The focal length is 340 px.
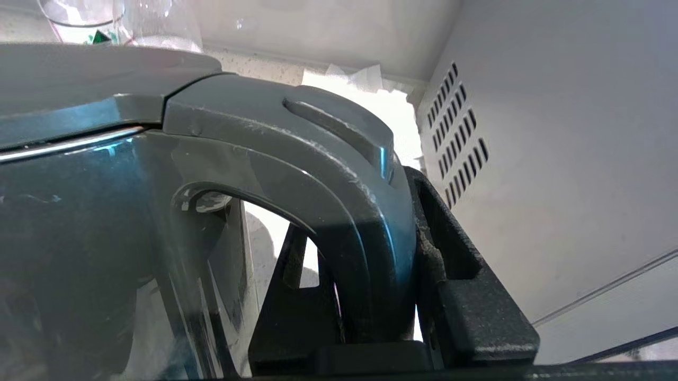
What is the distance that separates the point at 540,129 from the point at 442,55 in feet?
0.825

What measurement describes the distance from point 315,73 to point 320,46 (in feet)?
0.109

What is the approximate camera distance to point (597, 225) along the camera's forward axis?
174 mm

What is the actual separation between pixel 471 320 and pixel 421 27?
421mm

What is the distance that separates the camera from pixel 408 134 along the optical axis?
0.410 m

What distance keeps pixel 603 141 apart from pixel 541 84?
7.2 centimetres

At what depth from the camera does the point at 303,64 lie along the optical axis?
45.1 centimetres

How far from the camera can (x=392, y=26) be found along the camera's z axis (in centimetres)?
41.4

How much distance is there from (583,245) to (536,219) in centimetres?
4.0

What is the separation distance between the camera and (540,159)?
22.0 cm

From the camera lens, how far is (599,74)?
0.591 ft

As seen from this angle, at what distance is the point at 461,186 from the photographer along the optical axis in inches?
12.47

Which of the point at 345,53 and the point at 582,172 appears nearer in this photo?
the point at 582,172

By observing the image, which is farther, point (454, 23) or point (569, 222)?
point (454, 23)

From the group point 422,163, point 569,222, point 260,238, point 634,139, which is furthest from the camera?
point 422,163

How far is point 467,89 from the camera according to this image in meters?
0.345

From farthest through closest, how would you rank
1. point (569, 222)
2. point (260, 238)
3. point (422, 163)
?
1. point (422, 163)
2. point (260, 238)
3. point (569, 222)

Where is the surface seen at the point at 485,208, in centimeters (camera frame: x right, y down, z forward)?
(11.8, 1.3, 27.5)

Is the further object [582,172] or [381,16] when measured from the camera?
[381,16]

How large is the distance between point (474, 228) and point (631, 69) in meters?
0.155

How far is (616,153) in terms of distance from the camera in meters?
0.165

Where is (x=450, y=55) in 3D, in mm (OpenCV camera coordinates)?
(131, -165, 405)

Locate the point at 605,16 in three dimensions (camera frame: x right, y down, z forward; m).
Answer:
(0.144, -0.096, 0.182)
